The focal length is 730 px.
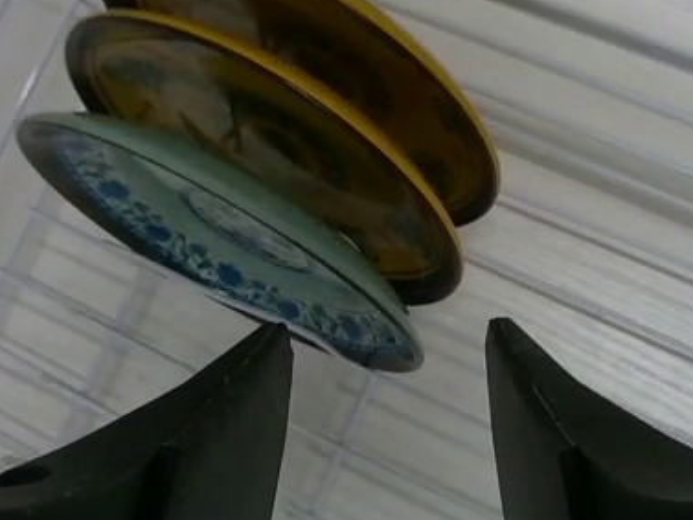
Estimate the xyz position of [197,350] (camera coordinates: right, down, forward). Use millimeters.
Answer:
(-65, 39, 330)

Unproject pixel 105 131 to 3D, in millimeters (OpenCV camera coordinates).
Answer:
(-55, -30, 172)

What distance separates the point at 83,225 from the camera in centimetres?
34.8

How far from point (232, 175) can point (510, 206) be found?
15.9 centimetres

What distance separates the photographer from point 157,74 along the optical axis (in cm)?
20.7

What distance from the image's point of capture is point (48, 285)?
34.9cm

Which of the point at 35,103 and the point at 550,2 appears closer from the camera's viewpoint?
the point at 550,2

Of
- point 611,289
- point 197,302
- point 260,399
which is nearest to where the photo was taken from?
point 260,399

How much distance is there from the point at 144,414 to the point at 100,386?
0.254 metres

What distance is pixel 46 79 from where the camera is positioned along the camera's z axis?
0.363 meters

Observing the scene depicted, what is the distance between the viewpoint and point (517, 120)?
30.2 cm

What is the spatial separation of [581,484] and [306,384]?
25.1 cm

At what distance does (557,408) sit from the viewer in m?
0.094

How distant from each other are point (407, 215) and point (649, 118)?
142mm

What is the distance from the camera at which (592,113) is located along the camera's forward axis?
0.295 meters

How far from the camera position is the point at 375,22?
0.594ft

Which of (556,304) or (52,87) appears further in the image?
(52,87)

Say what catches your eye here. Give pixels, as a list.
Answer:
- blue-grey patterned plate (217, 239)
